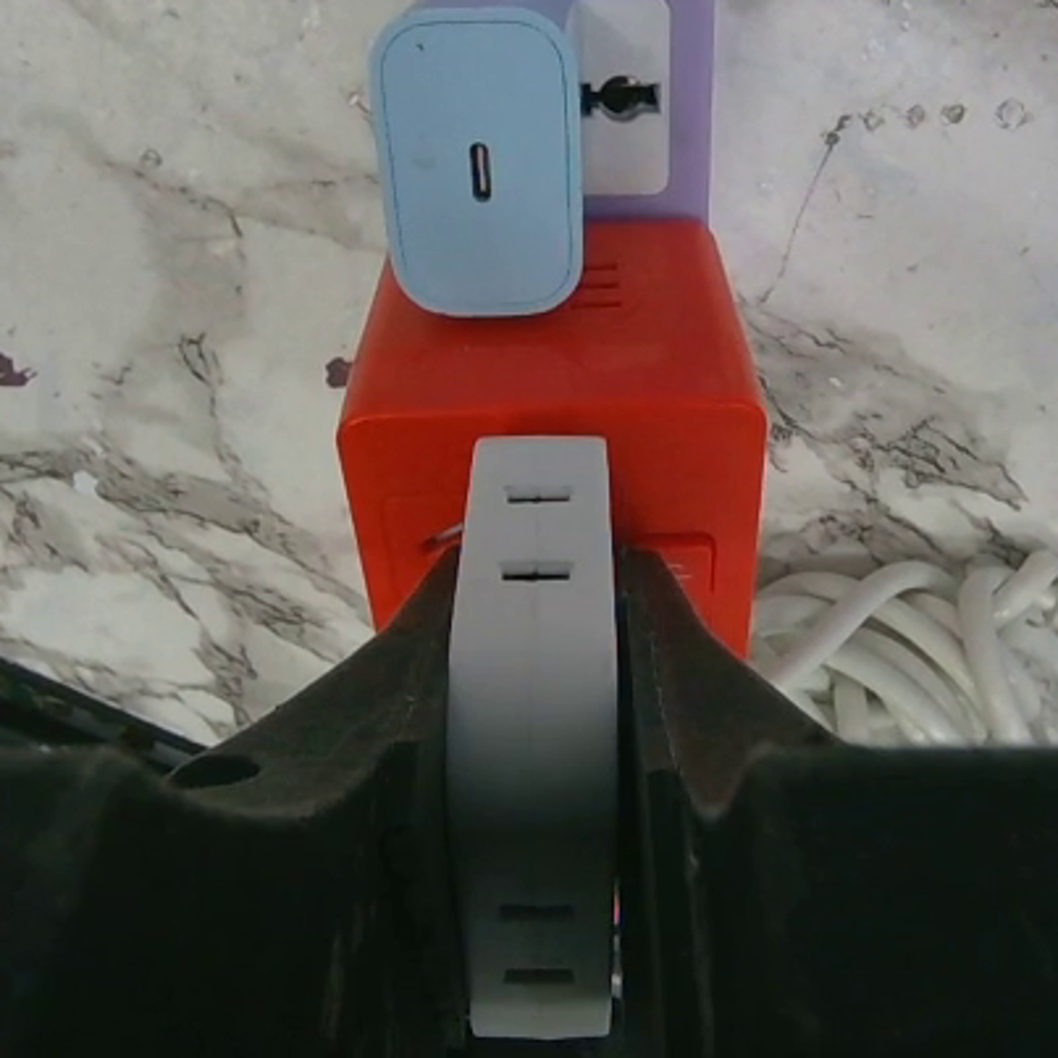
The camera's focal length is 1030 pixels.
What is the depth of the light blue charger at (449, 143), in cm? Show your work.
Physical size ~ 2.7 cm
Opposite edges: (378, 146), (577, 140)
Size in pixels = sqrt((577 - 378)**2 + (146 - 140)**2) = 199 px
Depth = focal length * physical size / size in pixels = 1030 * 2.7 / 199 = 14.0 cm
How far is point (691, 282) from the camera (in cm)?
16.4
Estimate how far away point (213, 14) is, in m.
0.20
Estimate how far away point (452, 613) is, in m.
0.11
